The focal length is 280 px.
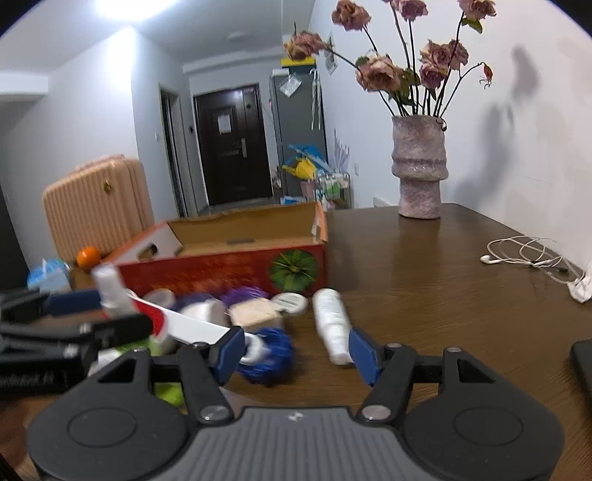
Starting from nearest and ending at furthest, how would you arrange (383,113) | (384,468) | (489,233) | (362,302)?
(384,468), (362,302), (489,233), (383,113)

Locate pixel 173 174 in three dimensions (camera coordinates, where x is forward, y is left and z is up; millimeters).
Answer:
(3402, 1731, 1287)

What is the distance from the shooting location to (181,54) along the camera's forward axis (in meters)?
2.97

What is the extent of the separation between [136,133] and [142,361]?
3.07 metres

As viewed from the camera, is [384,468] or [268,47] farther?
[268,47]

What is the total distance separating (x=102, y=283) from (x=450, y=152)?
897mm

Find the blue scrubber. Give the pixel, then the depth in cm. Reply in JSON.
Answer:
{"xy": [270, 359], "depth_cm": 21.4}

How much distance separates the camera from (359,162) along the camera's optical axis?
176.9 centimetres

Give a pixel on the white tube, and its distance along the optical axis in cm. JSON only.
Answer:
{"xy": [333, 326], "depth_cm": 24.9}

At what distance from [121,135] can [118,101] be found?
394mm

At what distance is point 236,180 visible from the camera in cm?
462.8

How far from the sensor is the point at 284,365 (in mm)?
217

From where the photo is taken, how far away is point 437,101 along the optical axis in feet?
1.52

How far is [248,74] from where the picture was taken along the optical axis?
12.519 ft

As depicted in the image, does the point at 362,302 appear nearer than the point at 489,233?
Yes

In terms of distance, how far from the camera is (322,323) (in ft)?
0.84

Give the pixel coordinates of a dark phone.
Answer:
(582,364)

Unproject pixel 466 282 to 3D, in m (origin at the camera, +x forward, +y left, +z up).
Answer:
(0.326, -0.231, -0.022)

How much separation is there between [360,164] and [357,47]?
0.81 m

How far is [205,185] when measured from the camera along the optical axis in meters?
4.60
